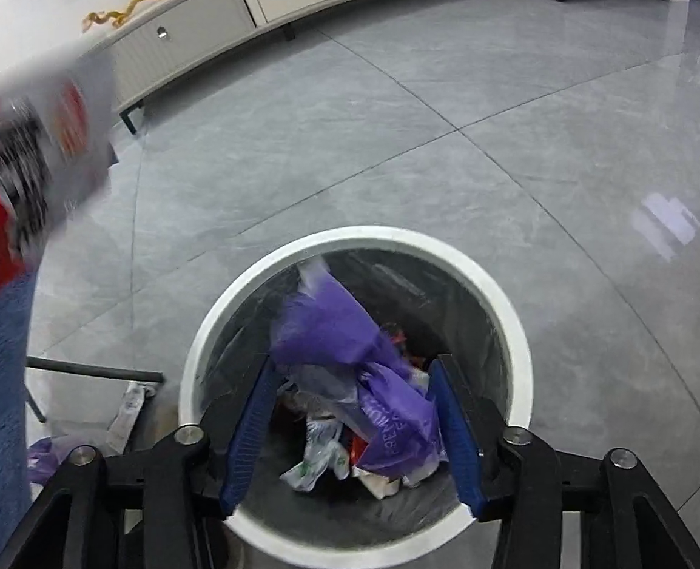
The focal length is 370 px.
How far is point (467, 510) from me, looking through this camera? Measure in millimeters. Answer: 164 millimeters.
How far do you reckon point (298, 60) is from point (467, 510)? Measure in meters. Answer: 1.312 meters.
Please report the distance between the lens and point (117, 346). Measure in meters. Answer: 0.647 meters.
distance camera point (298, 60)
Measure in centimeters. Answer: 110.6 centimeters.
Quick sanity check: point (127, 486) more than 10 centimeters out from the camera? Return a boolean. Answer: False
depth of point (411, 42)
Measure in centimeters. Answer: 99.7 centimeters.
